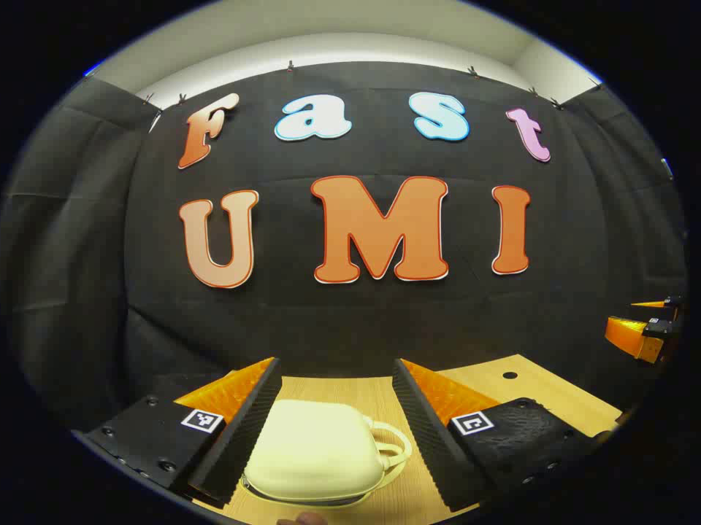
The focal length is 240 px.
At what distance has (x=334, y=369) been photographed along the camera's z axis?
705mm

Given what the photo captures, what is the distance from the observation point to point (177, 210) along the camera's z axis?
0.641 m

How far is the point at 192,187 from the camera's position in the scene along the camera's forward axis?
635 millimetres

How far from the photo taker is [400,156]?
23.99 inches

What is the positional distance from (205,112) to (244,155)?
373mm

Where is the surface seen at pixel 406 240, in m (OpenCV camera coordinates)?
(0.154, -0.070, 0.628)

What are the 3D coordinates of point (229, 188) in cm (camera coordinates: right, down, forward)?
(-37.8, -26.9, 63.4)

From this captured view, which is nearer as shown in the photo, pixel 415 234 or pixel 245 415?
pixel 245 415

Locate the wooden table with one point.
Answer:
(529, 394)

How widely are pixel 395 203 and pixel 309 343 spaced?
54.6 cm

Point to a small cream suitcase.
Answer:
(316, 452)

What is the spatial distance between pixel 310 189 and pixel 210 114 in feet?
1.958

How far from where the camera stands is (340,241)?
0.639 m

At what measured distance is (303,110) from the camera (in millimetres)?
601

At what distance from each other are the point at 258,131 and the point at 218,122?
205 millimetres

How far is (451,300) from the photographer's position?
644 millimetres

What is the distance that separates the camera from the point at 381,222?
2.052ft

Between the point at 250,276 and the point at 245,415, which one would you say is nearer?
the point at 245,415

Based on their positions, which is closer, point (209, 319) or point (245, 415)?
point (245, 415)
